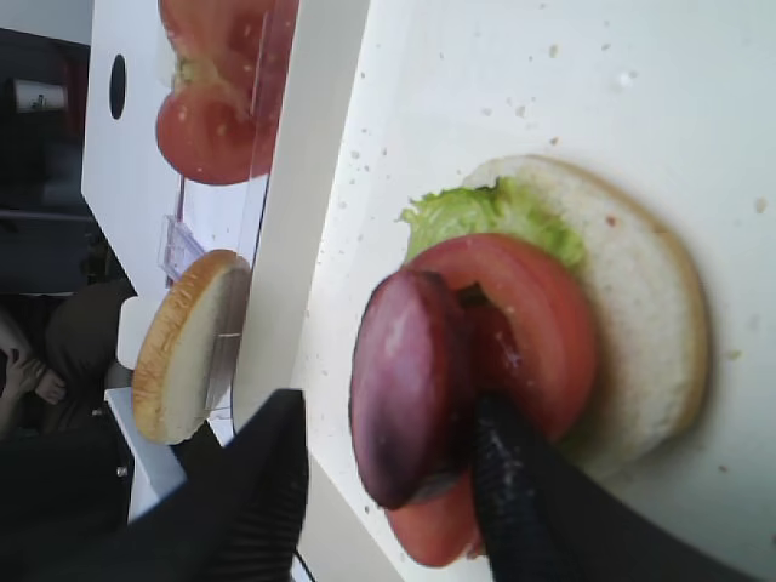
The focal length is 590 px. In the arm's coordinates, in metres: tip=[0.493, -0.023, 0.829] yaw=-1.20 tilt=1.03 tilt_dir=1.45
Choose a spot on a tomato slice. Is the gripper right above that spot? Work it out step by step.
Tomato slice: pixel (534, 329)
Going straight down, the gripper lands at: (391, 436)
Error right in the picture ≈ 0.016 m
Error up in the picture ≈ 0.022 m
Picture right, in the arm's axes = (cos(yaw), sin(yaw)) = (cos(-1.20), sin(-1.20)) = (0.362, -0.932)
Picture up, in the arm's axes = (-sin(yaw), cos(yaw)) = (0.932, 0.362)
Move = error right · picture right + error up · picture up = 0.016 · (0.362, -0.932) + 0.022 · (0.932, 0.362) = (0.026, -0.007) m
Goal = tip + move = (0.493, -0.023) + (0.026, -0.007) = (0.519, -0.030) m
Length of the move = √(0.026² + (-0.007)²) = 0.027 m
Lined up (within 0.02 m)? 0.027 ≥ 0.02, so no
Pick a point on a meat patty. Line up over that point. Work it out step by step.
Meat patty: pixel (412, 388)
Going straight down, the gripper lands at: (391, 436)
Error right in the picture ≈ 0.008 m
Error up in the picture ≈ 0.011 m
Picture right, in the arm's axes = (cos(yaw), sin(yaw)) = (cos(-1.20), sin(-1.20)) = (0.362, -0.932)
Picture up, in the arm's axes = (-sin(yaw), cos(yaw)) = (0.932, 0.362)
Move = error right · picture right + error up · picture up = 0.008 · (0.362, -0.932) + 0.011 · (0.932, 0.362) = (0.013, -0.003) m
Goal = tip + move = (0.493, -0.023) + (0.013, -0.003) = (0.506, -0.026) m
Length of the move = √(0.013² + (-0.003)²) = 0.013 m
Lined up already (within 0.02 m)? 0.013 < 0.02, so yes
